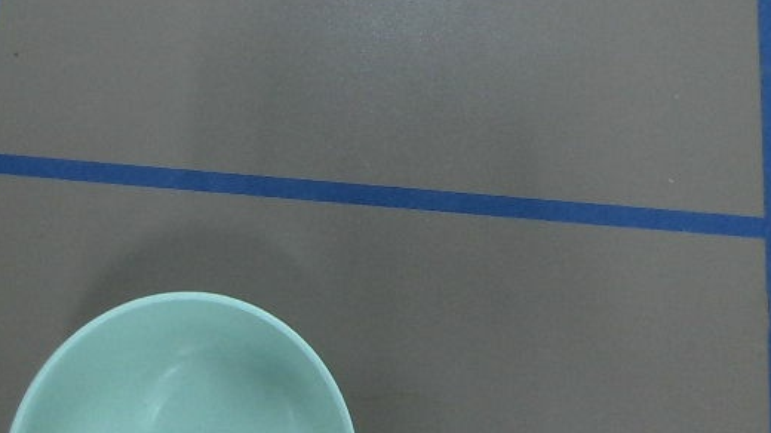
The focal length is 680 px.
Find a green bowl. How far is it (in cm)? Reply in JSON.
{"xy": [181, 384], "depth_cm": 31.0}
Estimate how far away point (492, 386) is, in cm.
31.4
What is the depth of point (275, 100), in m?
0.34
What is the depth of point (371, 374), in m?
0.32
